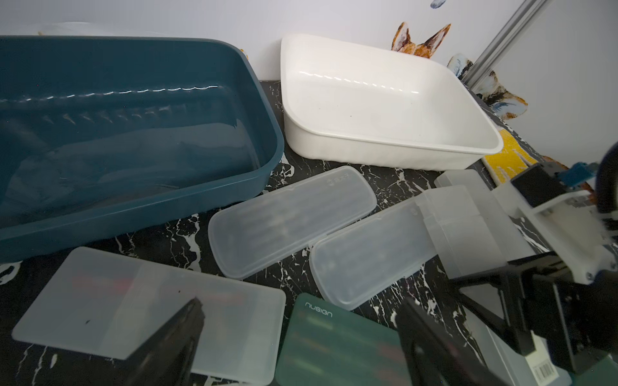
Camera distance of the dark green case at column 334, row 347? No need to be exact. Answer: That's 0.19 metres.
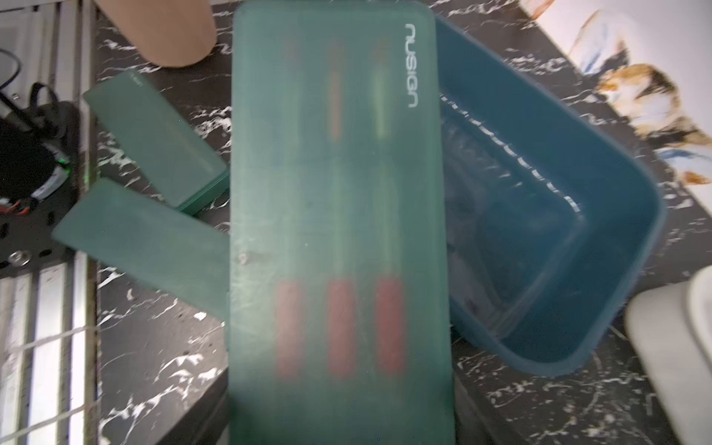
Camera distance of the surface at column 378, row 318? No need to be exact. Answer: That's 0.08 metres.
